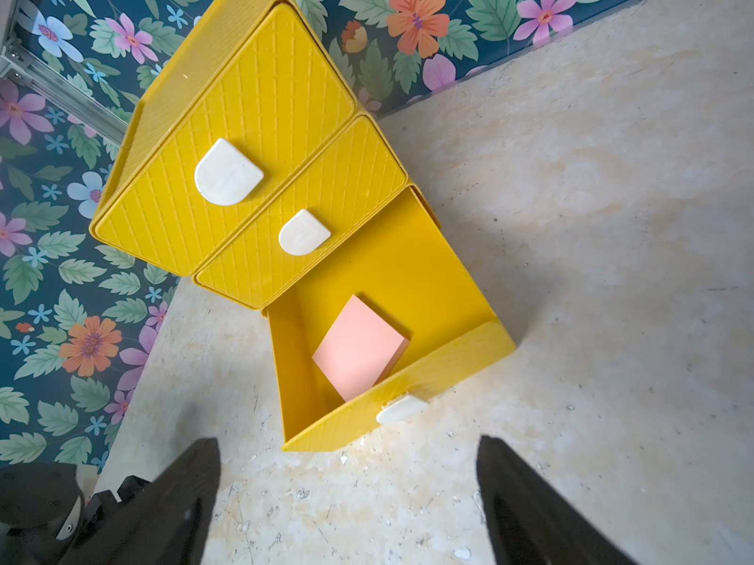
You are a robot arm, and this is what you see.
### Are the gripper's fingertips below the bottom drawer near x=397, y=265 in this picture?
Yes.

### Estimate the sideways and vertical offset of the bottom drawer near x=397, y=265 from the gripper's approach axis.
0.059 m to the right, 0.049 m down.

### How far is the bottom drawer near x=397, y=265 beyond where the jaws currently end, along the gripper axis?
0.233 m.

